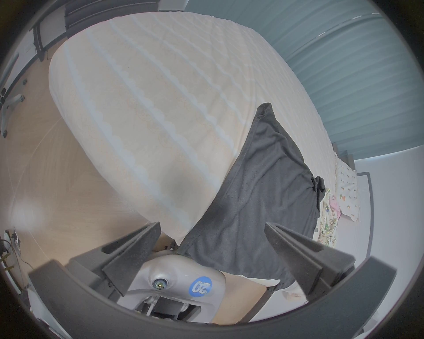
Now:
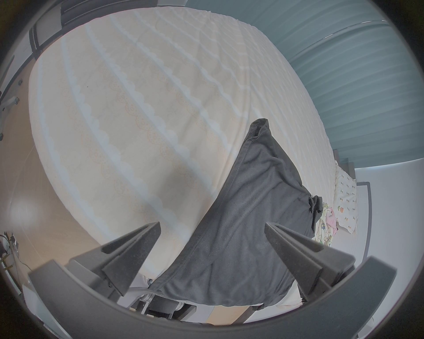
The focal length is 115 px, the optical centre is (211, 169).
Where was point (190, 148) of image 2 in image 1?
[216, 118]
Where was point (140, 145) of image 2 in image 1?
[179, 112]
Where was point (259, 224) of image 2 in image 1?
[272, 188]
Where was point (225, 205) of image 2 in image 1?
[245, 164]
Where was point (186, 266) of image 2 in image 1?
[217, 218]
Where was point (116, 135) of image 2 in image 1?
[159, 103]
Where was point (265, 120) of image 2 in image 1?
[269, 103]
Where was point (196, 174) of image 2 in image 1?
[222, 137]
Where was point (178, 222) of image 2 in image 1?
[210, 174]
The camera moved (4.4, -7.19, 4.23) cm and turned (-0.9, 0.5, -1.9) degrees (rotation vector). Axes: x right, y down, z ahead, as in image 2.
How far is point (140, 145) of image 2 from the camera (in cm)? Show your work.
Match in image 1: (179, 112)
Lens distortion: too large to triangulate
Depth by eye ≈ 14.0 cm
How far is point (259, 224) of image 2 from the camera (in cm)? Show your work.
Match in image 1: (272, 188)
Lens distortion: too large to triangulate
Depth by eye ≈ 22.1 cm
